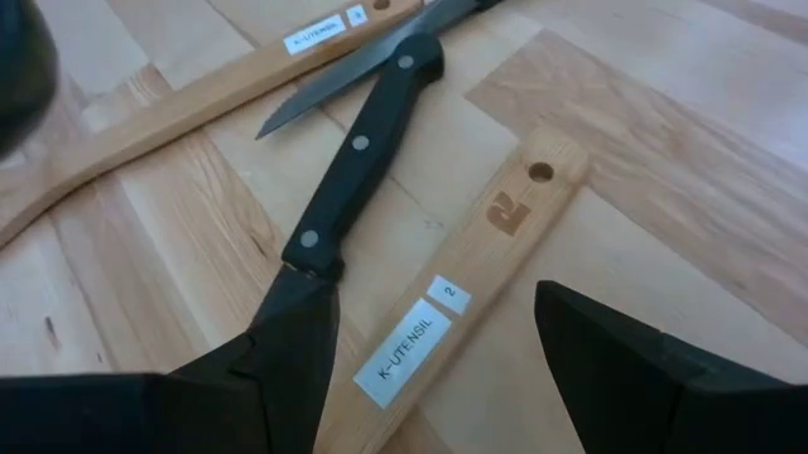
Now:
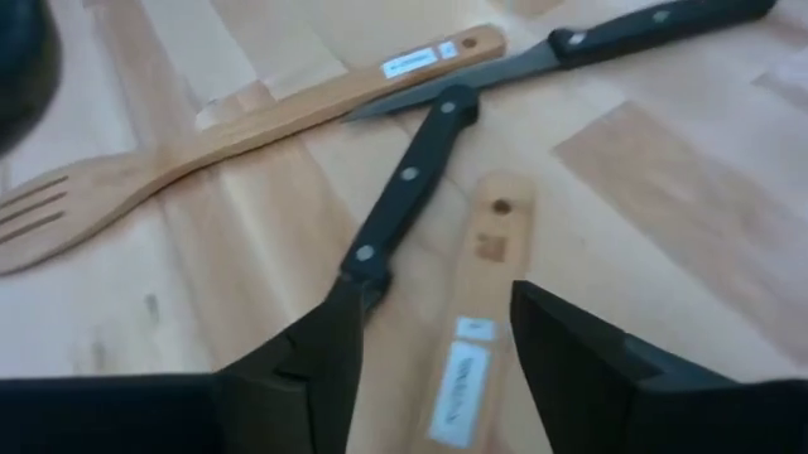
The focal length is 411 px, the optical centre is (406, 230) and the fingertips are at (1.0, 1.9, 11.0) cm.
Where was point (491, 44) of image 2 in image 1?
[406, 4]
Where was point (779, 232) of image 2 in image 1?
[712, 154]
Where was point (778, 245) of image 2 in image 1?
[712, 168]
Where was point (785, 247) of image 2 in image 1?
[720, 170]
